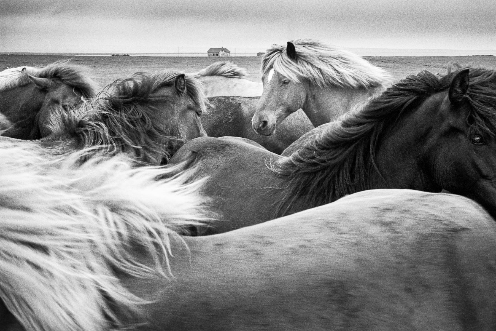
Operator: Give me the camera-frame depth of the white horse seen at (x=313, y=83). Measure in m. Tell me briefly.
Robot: Roughly 4.39 m from the viewpoint.
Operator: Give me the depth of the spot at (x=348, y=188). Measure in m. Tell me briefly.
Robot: Roughly 2.97 m from the viewpoint.
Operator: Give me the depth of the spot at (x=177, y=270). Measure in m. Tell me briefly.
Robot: Roughly 2.05 m from the viewpoint.
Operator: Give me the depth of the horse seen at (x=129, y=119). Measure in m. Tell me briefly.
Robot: Roughly 3.48 m from the viewpoint.
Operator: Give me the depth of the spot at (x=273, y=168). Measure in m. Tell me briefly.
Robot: Roughly 3.14 m from the viewpoint.
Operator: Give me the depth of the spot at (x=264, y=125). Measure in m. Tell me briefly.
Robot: Roughly 4.31 m from the viewpoint.
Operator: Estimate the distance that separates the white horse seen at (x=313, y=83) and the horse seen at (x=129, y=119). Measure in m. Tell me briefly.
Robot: Approximately 1.43 m.
